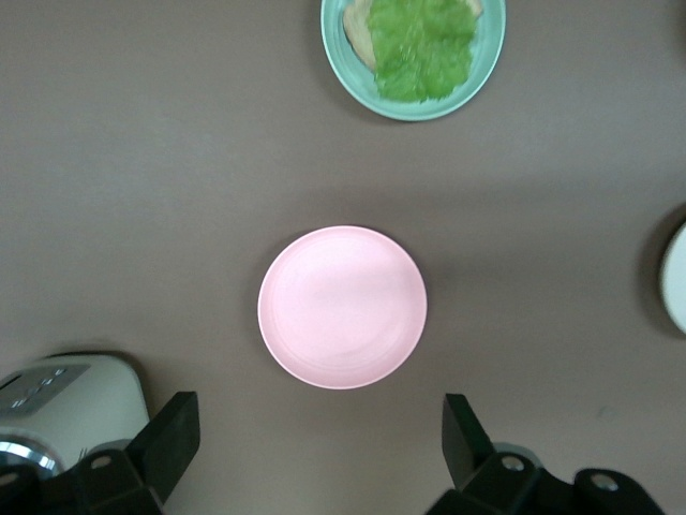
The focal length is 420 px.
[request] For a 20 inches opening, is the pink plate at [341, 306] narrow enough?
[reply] Yes.
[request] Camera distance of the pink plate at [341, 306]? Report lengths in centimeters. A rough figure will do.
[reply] 51
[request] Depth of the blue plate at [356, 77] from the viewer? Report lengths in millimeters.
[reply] 458
